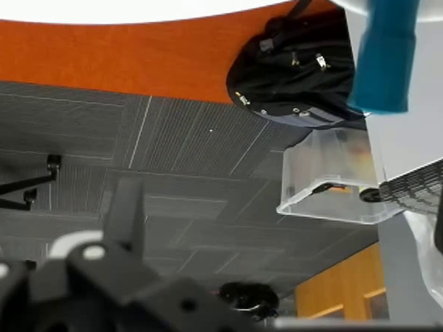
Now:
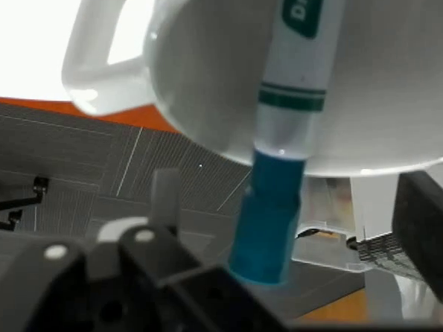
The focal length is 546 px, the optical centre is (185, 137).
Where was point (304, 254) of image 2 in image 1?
[319, 210]
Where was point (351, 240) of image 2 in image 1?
[366, 192]
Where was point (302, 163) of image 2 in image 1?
[417, 0]
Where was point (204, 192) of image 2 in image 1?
[215, 157]
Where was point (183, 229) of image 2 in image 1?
[196, 197]
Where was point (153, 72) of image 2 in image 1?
out of view
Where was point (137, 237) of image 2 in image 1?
on the gripper
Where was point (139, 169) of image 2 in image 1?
[150, 139]
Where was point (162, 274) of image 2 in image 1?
on the gripper
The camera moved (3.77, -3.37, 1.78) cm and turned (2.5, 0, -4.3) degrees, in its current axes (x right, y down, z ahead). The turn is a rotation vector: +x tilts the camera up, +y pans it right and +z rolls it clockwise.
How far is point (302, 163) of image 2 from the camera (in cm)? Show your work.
Same point in image 1: (417, 0)
Lens distortion: small
Corrected for the turn = (417, 0) rotated by (-2.5, 0, 4.3) degrees = (424, 43)
Parallax in x = 424 - 302 = 122 px
Pixels from centre = 424 - 185 = 239 px
Depth = (focal length * move right - pixels from centre * move ahead) / parallax = (546 * 3.77 - 239 * 1.78) / 122 = (2058.42 - 425.42) / 122 = 1633 / 122 = 13.4 cm
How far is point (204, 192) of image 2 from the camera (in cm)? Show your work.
Same point in image 1: (215, 157)
Lens distortion: small
Corrected for the turn = (215, 157) rotated by (-2.5, 0, 4.3) degrees = (213, 183)
Parallax in x = 213 - 204 = 9 px, too small to triangulate
Estimated depth ~ 228.4 cm
